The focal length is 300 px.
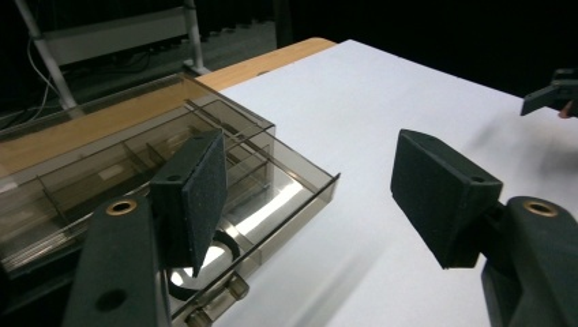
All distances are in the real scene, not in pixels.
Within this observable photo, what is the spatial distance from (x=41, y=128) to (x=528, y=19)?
96.2cm

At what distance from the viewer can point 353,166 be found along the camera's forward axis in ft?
1.211

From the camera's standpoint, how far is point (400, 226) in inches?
11.89

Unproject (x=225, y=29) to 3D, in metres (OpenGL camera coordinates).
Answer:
(-0.530, 1.143, -2.511)

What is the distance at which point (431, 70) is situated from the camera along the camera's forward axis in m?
0.596

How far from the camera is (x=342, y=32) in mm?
1213

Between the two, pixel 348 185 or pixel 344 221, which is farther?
pixel 348 185

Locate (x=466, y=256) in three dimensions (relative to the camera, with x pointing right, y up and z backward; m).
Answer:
(0.049, -0.026, -0.080)

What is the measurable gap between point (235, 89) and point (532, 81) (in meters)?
0.751

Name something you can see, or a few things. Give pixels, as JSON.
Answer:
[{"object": "shallow drawer", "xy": [273, 205]}, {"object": "smoky transparent compartment box", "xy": [137, 164]}]

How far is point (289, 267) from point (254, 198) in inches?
2.90

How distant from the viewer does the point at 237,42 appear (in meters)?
2.450

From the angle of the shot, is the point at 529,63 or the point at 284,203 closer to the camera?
the point at 284,203

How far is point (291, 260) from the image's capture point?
26.6 centimetres

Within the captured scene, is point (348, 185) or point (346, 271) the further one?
point (348, 185)

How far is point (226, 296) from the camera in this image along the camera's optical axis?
0.156 meters

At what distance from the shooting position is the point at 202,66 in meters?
1.929

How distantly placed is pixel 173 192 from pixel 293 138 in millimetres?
337
